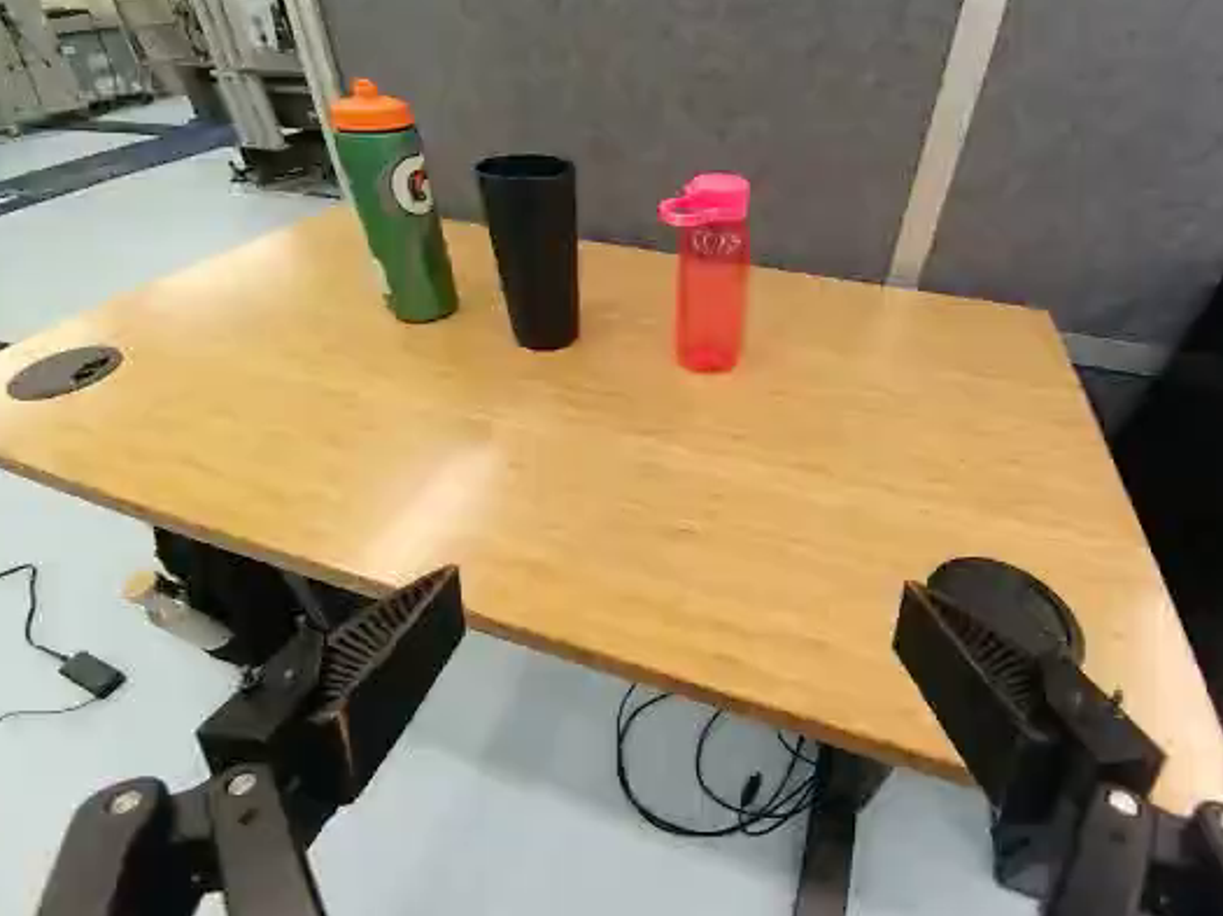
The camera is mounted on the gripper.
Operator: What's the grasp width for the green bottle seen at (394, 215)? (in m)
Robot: About 0.074 meters, judging by the image.
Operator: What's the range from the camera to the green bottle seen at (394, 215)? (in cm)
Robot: It's about 54.5 centimeters away.
